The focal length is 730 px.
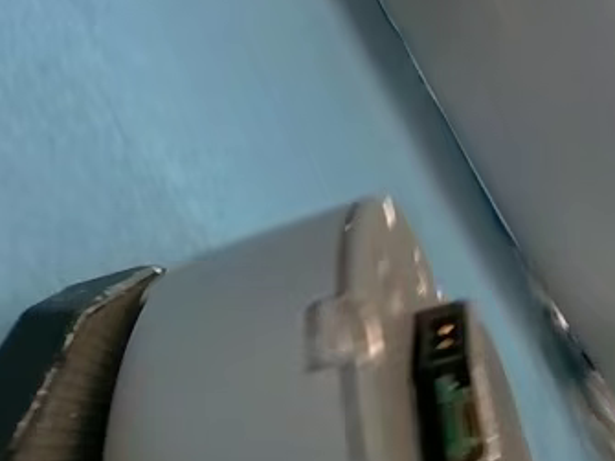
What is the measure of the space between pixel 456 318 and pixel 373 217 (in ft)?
0.06

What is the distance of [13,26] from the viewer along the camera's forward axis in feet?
0.42

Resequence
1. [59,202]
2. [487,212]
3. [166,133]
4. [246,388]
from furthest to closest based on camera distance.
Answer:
[487,212] → [166,133] → [59,202] → [246,388]

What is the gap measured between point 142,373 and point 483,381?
1.49 inches

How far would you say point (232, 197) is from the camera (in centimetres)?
16.5

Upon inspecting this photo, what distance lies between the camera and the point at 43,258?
0.11 metres

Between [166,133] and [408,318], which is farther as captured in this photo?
[166,133]

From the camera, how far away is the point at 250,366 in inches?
2.93

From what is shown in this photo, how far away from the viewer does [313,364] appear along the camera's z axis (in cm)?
7.3

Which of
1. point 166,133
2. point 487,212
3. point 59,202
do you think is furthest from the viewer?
point 487,212

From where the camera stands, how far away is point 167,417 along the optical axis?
73mm

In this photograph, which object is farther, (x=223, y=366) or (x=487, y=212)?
(x=487, y=212)

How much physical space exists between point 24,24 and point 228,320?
0.268 feet

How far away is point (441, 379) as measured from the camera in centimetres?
7.9

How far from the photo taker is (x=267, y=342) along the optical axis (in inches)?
2.99

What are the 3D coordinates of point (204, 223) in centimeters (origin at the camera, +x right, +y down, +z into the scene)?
(-2.1, -0.1, 15.0)

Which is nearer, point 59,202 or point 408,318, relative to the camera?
point 408,318

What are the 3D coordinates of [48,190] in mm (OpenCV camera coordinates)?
(-41, -6, 117)

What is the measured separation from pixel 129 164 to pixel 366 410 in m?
0.08

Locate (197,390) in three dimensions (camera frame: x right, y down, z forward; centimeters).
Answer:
(-1.1, 1.6, 7.4)

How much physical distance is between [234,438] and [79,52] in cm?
9.7

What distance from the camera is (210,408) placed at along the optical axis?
0.07 m
